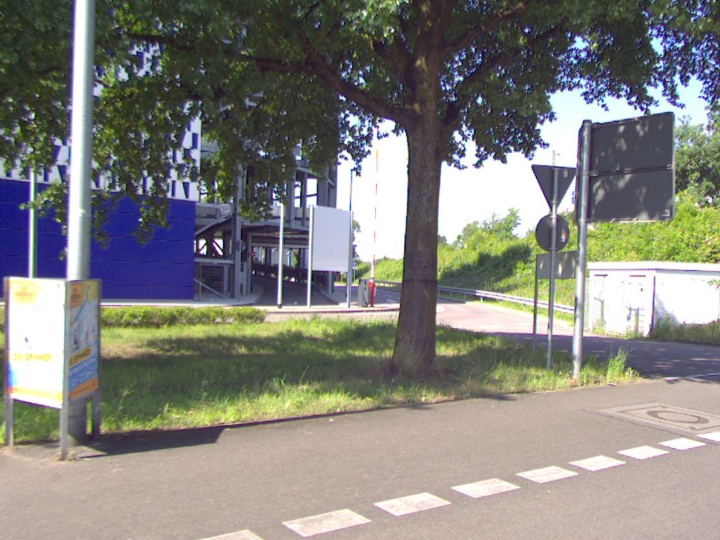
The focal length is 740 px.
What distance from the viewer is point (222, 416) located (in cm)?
692

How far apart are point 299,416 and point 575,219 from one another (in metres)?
5.72

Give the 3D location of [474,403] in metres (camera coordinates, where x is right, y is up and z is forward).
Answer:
(1.32, -1.48, 8.35)

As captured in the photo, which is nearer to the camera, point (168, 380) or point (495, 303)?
point (168, 380)

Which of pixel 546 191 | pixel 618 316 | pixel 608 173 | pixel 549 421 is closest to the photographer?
pixel 549 421

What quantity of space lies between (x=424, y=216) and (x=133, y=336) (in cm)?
828

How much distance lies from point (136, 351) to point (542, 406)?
29.5 ft

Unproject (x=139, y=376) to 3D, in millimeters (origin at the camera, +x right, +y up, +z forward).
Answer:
(-3240, -1514, 10942)

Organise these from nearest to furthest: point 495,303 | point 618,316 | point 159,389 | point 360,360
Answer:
1. point 159,389
2. point 360,360
3. point 618,316
4. point 495,303

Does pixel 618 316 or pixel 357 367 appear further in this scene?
pixel 618 316

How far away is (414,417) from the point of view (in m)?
7.41

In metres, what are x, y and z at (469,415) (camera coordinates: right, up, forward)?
(1.15, -1.47, 7.65)

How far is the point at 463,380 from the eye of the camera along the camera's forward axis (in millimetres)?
10460

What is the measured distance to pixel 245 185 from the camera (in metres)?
17.0

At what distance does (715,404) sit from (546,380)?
7.08 ft

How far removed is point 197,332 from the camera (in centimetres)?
1811

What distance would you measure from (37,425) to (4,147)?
942cm

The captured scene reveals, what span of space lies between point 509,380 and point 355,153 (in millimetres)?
8530

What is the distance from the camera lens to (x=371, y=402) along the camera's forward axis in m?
8.21

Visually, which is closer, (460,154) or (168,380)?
(168,380)

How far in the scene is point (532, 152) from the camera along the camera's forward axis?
18.6 m

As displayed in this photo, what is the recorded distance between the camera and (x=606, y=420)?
304 inches

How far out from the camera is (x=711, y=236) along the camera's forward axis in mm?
33386
